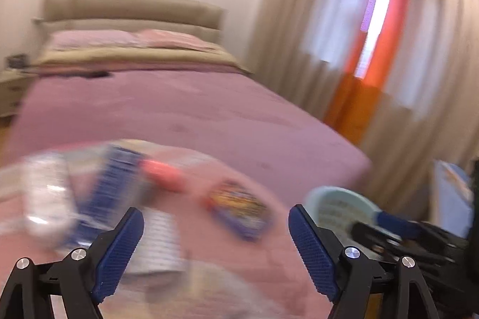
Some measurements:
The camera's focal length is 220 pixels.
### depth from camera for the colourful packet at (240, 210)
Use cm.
About 27.3 centimetres.

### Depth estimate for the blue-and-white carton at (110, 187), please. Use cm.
Maybe 18.8 centimetres.

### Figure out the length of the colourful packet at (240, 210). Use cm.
Probably 8.9 centimetres.

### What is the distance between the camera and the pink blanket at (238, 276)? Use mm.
219 millimetres from the camera.

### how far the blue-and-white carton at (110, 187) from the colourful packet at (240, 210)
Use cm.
It's about 16.1 centimetres.

